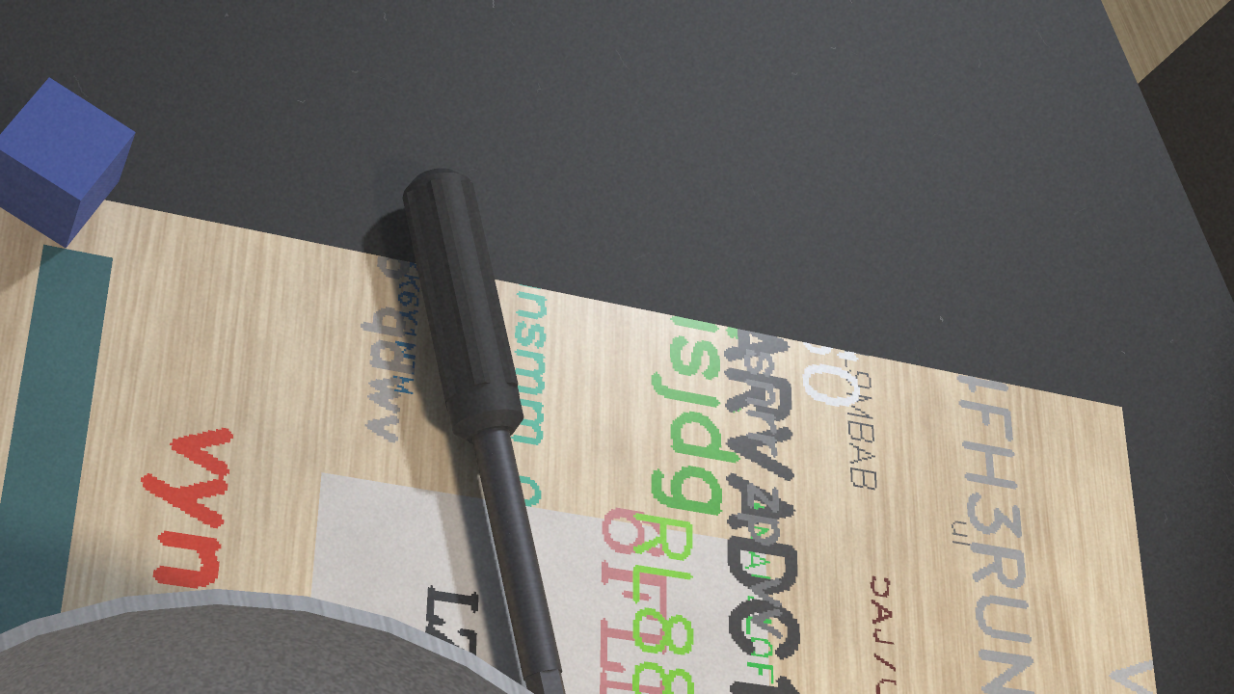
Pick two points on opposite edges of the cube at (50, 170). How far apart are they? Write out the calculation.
True size ≈ 3.2 cm
Edge pixels: (20, 219), (93, 105)
Size in pixels = sqrt((93 - 20)^2 + (219 - 105)^2) = 135 px
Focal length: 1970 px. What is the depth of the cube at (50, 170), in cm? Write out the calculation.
Depth = focal length * true size / size in pixels = 1970 * 3.2 / 135 = 46.7 cm
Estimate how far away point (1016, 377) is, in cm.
56.0
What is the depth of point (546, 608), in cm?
45.7
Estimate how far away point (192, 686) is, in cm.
38.6
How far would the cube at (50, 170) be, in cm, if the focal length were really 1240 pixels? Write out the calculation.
Depth = focal length * true size / size in pixels = 1240 * 3.2 / 135 = 29.4 cm
